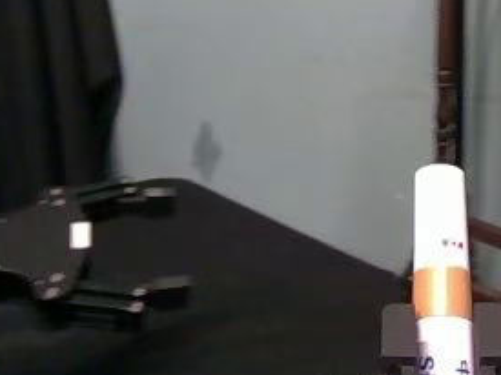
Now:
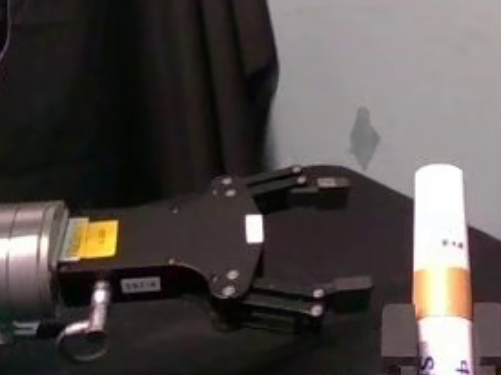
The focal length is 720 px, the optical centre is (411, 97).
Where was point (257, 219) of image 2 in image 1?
[84, 226]
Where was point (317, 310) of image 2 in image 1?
[138, 307]
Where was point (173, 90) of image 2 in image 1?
[10, 102]
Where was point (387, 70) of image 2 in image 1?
[229, 86]
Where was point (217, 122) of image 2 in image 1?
[58, 136]
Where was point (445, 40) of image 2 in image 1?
[283, 60]
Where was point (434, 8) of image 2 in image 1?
[273, 29]
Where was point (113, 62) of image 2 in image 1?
out of view
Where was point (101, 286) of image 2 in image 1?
out of view
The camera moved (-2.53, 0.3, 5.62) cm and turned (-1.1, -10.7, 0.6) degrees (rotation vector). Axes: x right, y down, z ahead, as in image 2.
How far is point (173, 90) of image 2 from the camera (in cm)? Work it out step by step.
Same point in image 1: (10, 102)
Lens distortion: small
Corrected for the turn = (10, 102) rotated by (1.1, 10.7, -0.6) degrees = (171, 91)
Parallax in x = 171 - 173 = -2 px, too small to triangulate
Estimated depth ≈ 94.9 cm
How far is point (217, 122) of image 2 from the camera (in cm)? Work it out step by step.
Same point in image 1: (58, 136)
Lens distortion: small
Corrected for the turn = (58, 136) rotated by (1.1, 10.7, -0.6) degrees = (213, 123)
Parallax in x = 213 - 217 = -4 px, too small to triangulate
Estimated depth ≈ 99.6 cm
